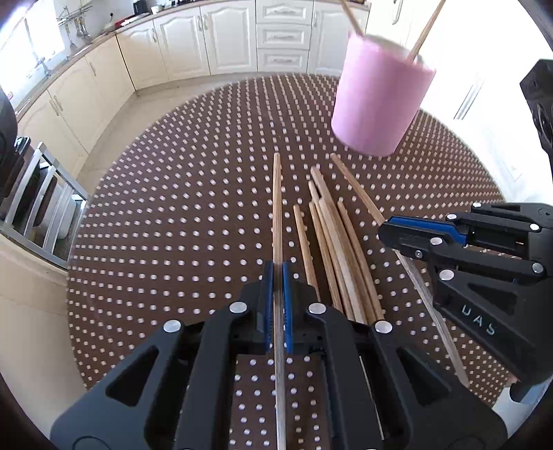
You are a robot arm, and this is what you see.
Query: Depth-wise, which is further back, the spot at pixel (312, 141) or the spot at pixel (304, 374)?
Result: the spot at pixel (312, 141)
Query: Which is closer: the spot at pixel (130, 110), the spot at pixel (356, 231)?
Result: the spot at pixel (356, 231)
Query: How far does the spot at pixel (273, 109) lie from the point of view of this shot (cm)?
Result: 24.1cm
Query: Where along the depth axis is the spot at pixel (310, 365), counting from the camera (cm)?
Result: 11.6cm
Query: In the actual world, the spot at pixel (273, 109) is how far from the spot at pixel (130, 110) (cm)?
Result: 191.9cm
Query: What depth would a depth sensor at the camera report for the spot at pixel (429, 323) (cm)?
Result: 12.5cm
